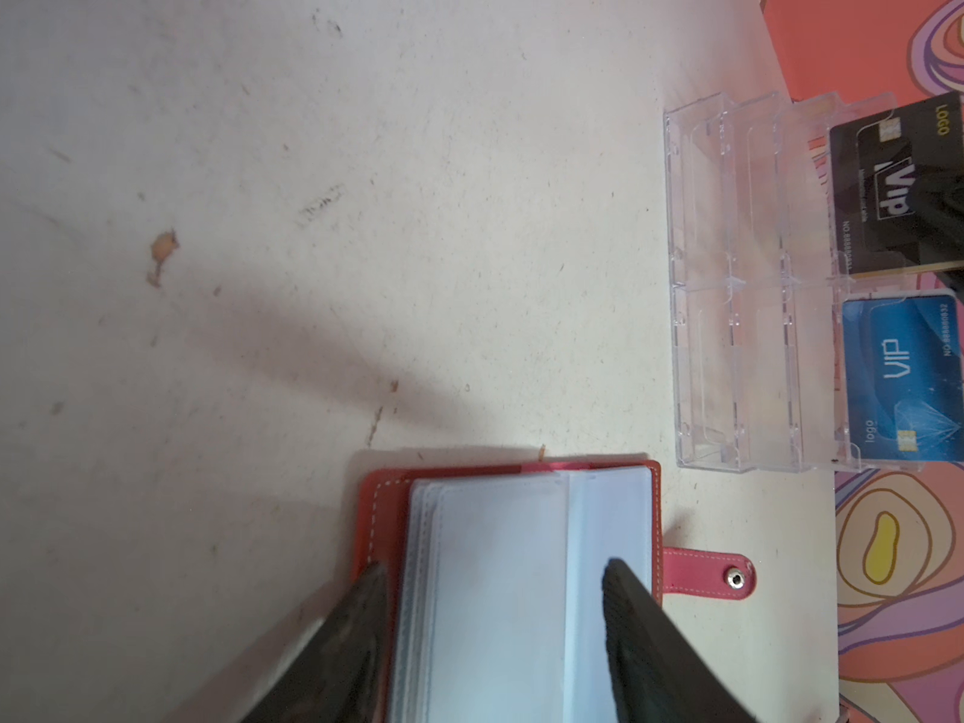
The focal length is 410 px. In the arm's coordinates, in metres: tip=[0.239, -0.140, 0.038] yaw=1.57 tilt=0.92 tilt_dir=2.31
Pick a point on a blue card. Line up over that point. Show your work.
Blue card: pixel (903, 375)
Spot straight below the gripper: (448, 567)
Offset right in the image: about 0.254 m
Offset up in the image: about 0.052 m
Image right, in the arm's axes = (cos(yaw), sin(yaw)) = (cos(1.57), sin(1.57)) = (0.001, 1.000)
Image up, in the arm's axes = (-sin(yaw), cos(yaw)) = (-1.000, 0.001)
Move = offset right * image right + offset up * image up = 0.254 * (0.001, 1.000) + 0.052 * (-1.000, 0.001) = (-0.052, 0.254) m
Target = tip + move = (0.239, -0.140) + (-0.052, 0.254) = (0.187, 0.114) m
Length of the move = sqrt((-0.052)^2 + 0.254^2) = 0.259 m
Already lined up (within 0.02 m)? 0.259 >= 0.02, so no
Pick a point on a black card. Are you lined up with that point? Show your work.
Black card: pixel (882, 187)
Spot straight below the gripper: (448, 567)
Offset right in the image: about 0.245 m
Offset up in the image: about 0.152 m
Image right, in the arm's axes = (cos(yaw), sin(yaw)) = (cos(1.57), sin(1.57)) = (0.001, 1.000)
Image up, in the arm's axes = (-sin(yaw), cos(yaw)) = (-1.000, 0.001)
Move = offset right * image right + offset up * image up = 0.245 * (0.001, 1.000) + 0.152 * (-1.000, 0.001) = (-0.152, 0.245) m
Target = tip + move = (0.239, -0.140) + (-0.152, 0.245) = (0.087, 0.105) m
Length of the move = sqrt((-0.152)^2 + 0.245^2) = 0.288 m
Lined up (within 0.02 m)? 0.288 >= 0.02, so no
